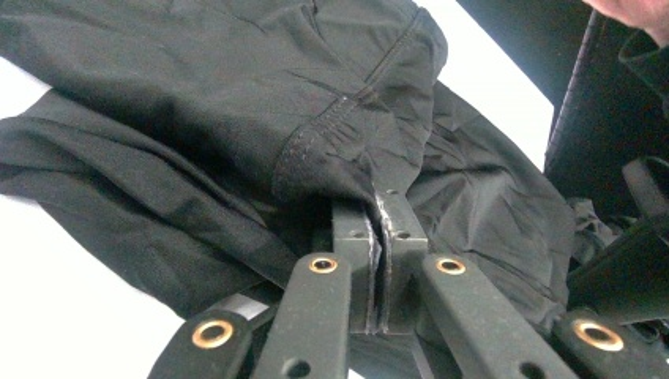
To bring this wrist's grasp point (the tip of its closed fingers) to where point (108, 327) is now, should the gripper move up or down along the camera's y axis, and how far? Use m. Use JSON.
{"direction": "down", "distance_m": 0.031}

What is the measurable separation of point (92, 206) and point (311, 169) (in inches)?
2.16

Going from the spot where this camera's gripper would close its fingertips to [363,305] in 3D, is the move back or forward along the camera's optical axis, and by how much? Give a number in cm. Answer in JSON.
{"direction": "back", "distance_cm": 2.9}

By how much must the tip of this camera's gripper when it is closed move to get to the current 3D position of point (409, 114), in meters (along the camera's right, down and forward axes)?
(0.031, -0.048, 0.071)

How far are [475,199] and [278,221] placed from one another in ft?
0.432

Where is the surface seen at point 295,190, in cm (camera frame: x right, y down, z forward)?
(-1.1, 0.0, 9.7)

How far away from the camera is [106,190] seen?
8.5cm

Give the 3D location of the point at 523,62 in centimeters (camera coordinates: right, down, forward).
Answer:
(21.6, -14.6, 39.0)

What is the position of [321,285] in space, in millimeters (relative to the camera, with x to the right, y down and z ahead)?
(-3, 18, 65)

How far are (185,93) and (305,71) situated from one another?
73 mm

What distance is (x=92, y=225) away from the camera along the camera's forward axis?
0.269 feet

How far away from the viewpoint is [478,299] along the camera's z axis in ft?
0.208

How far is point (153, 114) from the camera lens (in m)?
0.095

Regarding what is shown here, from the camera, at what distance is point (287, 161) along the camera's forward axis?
9.6cm

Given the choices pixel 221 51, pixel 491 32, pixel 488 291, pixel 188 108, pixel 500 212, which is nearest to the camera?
pixel 488 291

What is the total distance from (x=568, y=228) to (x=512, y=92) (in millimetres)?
154

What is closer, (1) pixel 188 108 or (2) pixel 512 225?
(1) pixel 188 108

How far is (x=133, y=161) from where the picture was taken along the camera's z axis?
0.289 ft

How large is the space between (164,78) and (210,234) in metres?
0.052

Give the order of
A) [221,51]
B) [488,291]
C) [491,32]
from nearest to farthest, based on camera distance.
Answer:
1. [488,291]
2. [221,51]
3. [491,32]

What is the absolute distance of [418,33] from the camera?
20.2 cm

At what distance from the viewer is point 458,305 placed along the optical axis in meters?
0.062

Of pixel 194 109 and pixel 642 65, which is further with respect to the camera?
pixel 642 65

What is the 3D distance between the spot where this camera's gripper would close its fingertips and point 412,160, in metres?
0.063

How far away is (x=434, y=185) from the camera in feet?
0.593

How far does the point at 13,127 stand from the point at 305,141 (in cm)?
6.9

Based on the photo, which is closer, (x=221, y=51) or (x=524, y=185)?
(x=221, y=51)
